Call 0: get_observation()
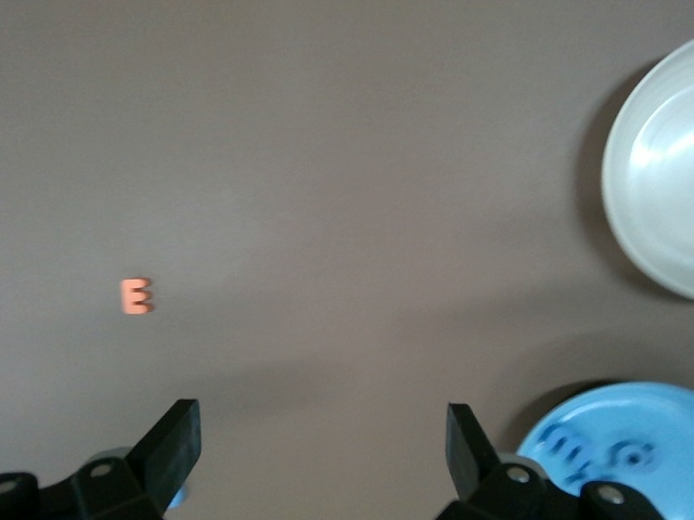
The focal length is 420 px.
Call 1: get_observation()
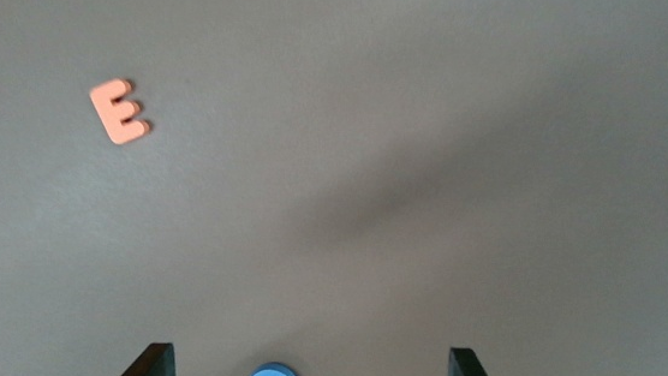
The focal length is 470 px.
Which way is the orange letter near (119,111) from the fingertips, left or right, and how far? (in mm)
110 millimeters to the left
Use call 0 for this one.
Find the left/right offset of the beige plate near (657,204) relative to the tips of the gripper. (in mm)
249 millimeters to the right
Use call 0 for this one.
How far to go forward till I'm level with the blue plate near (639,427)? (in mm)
about 170 millimeters
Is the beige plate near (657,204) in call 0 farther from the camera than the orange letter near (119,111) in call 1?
yes
